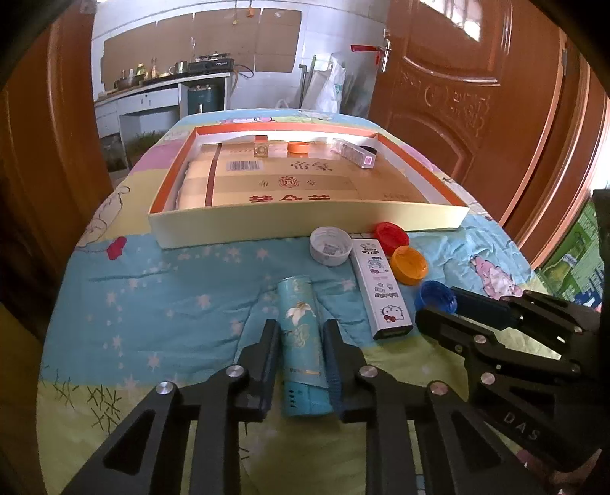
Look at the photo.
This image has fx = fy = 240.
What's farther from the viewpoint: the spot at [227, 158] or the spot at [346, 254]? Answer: spot at [227, 158]
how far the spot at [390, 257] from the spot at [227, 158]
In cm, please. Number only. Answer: 21.7
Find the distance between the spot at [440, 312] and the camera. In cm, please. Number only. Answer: 11.9
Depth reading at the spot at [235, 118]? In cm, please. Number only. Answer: 43.6
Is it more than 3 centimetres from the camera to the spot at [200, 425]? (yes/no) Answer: yes
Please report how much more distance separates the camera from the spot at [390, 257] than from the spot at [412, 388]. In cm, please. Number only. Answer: 10.6
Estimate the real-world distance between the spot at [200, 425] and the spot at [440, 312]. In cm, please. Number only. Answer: 13.1
